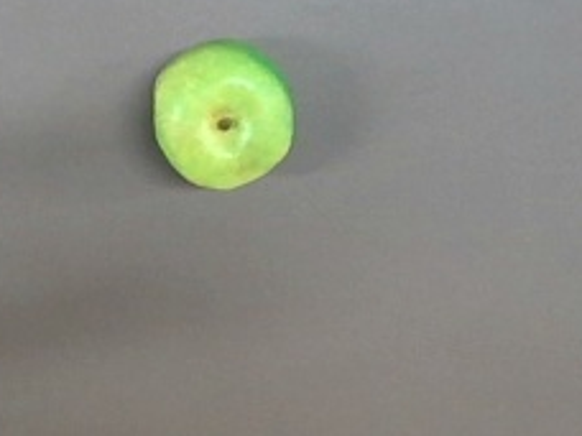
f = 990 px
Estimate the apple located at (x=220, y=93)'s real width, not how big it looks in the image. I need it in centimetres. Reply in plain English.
The real width of the apple located at (x=220, y=93) is roughly 7.3 centimeters.
